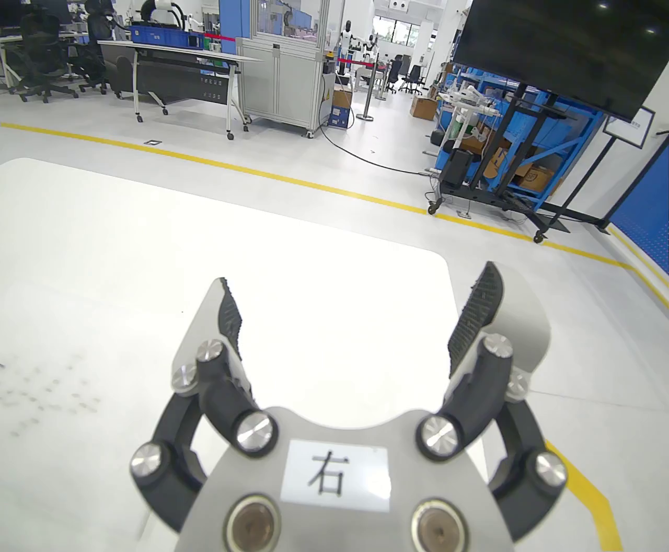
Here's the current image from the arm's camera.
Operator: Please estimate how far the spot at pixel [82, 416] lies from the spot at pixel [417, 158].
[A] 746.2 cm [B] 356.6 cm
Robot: B
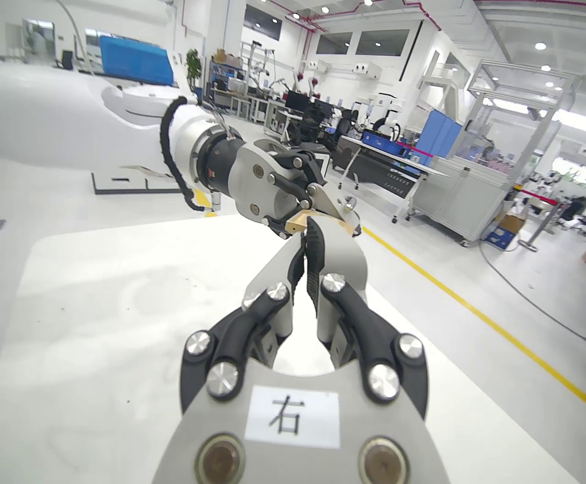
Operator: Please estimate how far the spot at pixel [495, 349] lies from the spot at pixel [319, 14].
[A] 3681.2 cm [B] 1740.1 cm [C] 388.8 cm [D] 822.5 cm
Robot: D
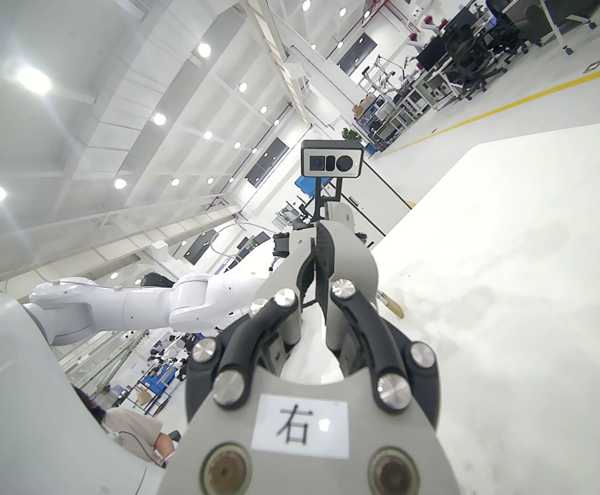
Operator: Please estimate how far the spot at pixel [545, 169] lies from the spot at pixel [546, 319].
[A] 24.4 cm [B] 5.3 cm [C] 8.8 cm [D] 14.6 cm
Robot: A
